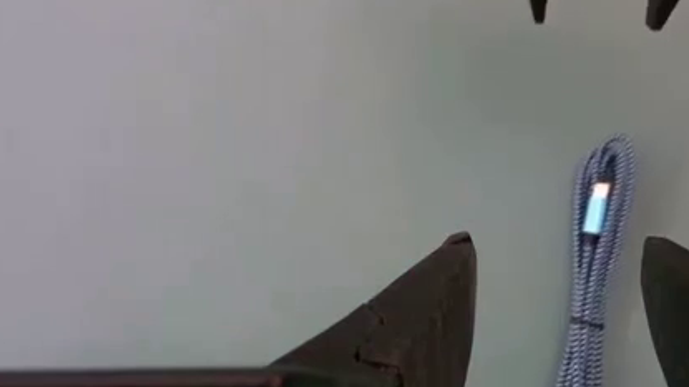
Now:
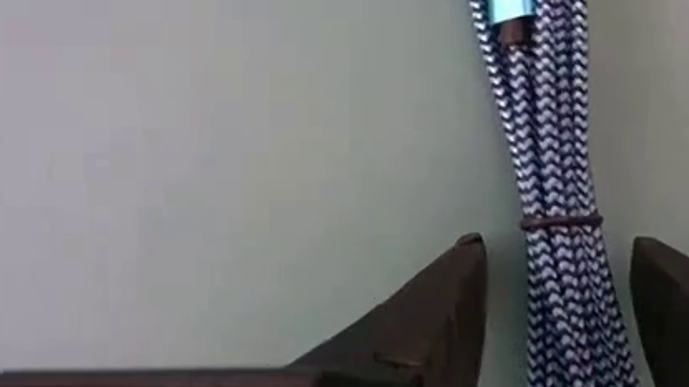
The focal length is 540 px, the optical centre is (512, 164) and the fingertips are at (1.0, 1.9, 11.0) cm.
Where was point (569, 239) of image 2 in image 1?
[589, 332]
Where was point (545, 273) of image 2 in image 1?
[574, 349]
